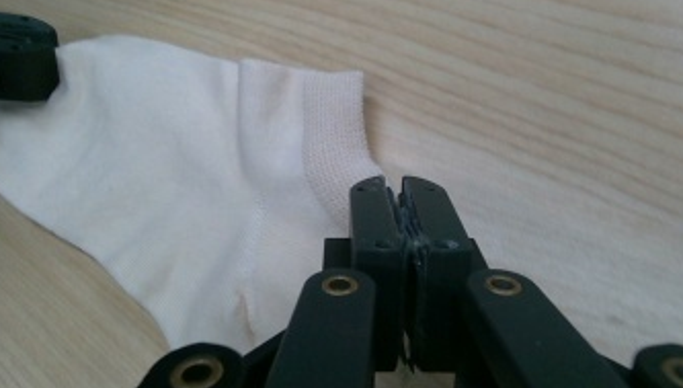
Point to the sock. Format: JSON
Answer: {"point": [179, 191]}
